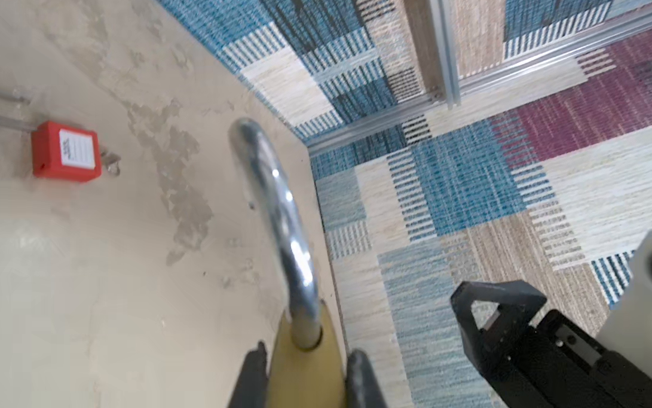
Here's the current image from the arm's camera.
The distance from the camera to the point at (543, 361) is 28.4 cm.
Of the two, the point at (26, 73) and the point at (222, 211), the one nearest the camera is the point at (26, 73).
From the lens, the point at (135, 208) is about 39.8 cm away.
